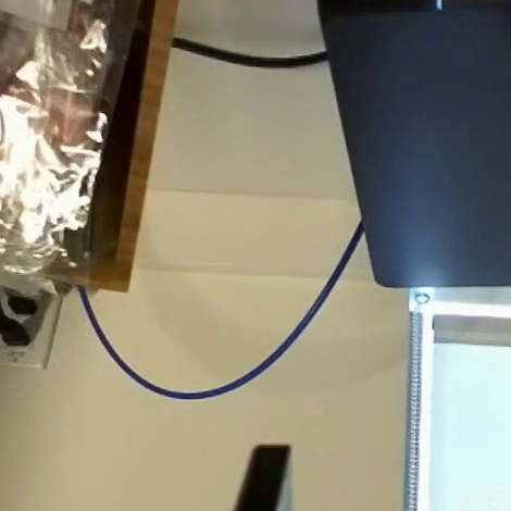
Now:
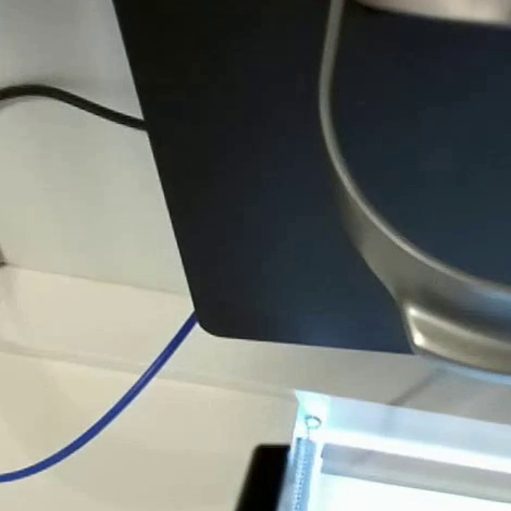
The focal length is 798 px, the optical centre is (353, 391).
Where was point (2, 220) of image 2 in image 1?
hidden
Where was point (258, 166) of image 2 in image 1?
[433, 180]
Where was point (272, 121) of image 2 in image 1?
[448, 152]
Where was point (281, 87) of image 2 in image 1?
[457, 132]
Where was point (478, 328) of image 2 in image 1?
out of view
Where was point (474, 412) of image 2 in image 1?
out of view
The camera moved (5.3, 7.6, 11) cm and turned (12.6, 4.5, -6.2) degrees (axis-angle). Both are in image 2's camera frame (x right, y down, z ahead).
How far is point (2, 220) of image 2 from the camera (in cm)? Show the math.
Same point in image 1: hidden, so can't triangulate
Depth: about 81.0 cm
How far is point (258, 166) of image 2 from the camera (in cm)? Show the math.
Same point in image 1: (433, 180)
Lens distortion: small
With the camera's turn undone = (433, 180) rotated by (-12.6, -4.5, 6.2) degrees = (381, 367)
Parallax in y = 367 - 166 = 201 px
Pixels from centre = 367 - 391 = -24 px
Depth = (focal length * move down - pixels from centre * move ahead) / parallax = (798 * 7.6 - (-24) * 11) / 201 = (6064.8 - (-264)) / 201 = 6328.8 / 201 = 31.5 cm
